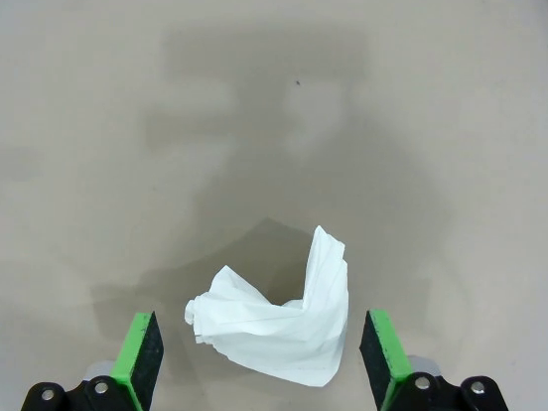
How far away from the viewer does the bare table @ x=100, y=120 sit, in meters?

The z-distance from the camera to the bare table @ x=100, y=120 is 0.131 m.

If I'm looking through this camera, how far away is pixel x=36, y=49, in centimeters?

The distance from the camera to pixel x=36, y=49 is 12.2 cm.

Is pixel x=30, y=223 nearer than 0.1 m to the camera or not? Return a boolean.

False

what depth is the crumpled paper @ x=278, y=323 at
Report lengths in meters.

The crumpled paper @ x=278, y=323 has a depth from the camera of 0.108 m.

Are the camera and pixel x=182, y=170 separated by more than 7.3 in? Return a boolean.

False

